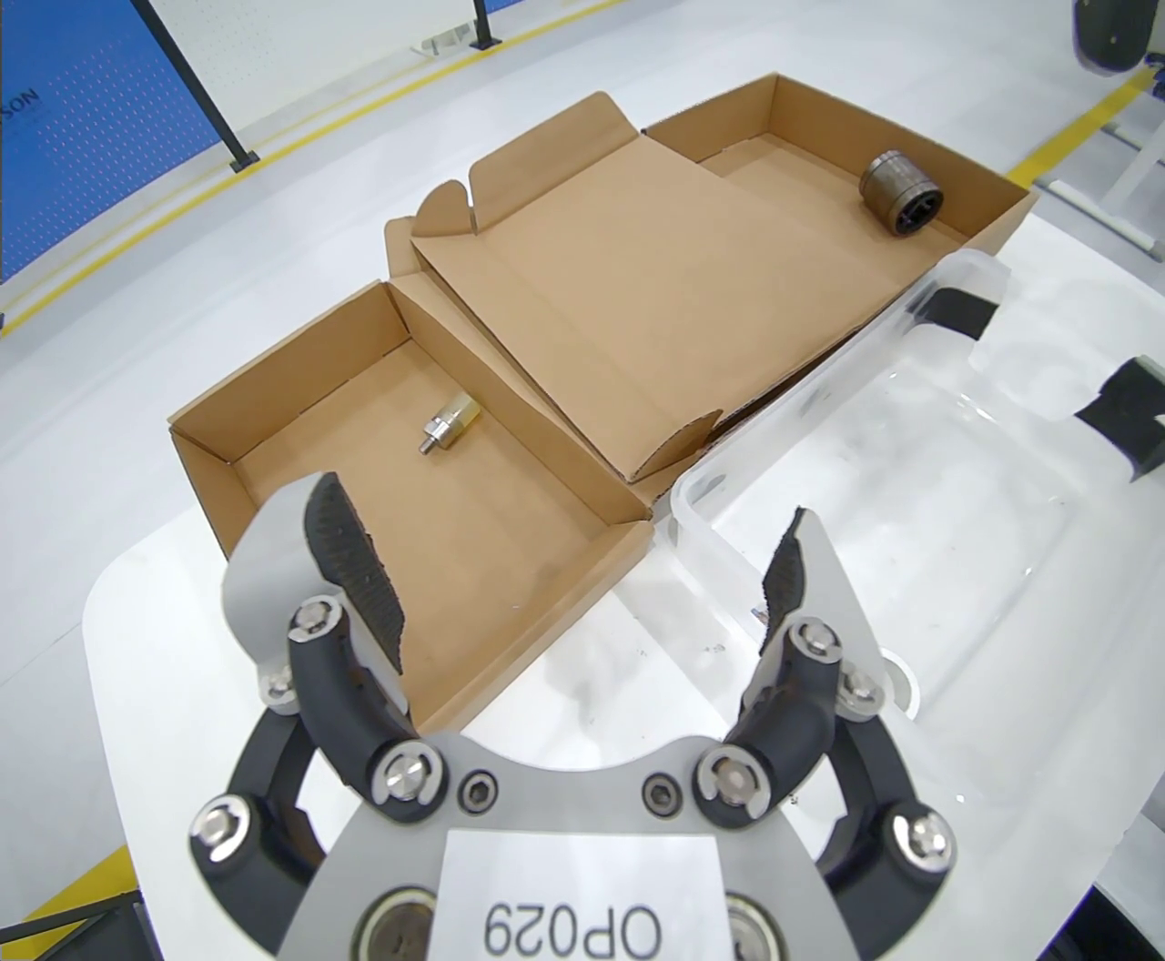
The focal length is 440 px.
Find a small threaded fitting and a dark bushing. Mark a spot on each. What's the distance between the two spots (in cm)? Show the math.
Small threaded fitting: at (450, 425), depth ≈ 35.4 cm
Dark bushing: at (902, 194), depth ≈ 39.6 cm
Difference across the image ≈ 48.1 cm
Depth difference = 39.6 - 35.4 = 4.2 cm
Distance = √(difference across the image² + depth difference²) = √(48.1² + 4.2²) = 48.3 cm
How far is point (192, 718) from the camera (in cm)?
29.8
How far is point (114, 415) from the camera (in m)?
1.400
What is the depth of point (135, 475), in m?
1.289
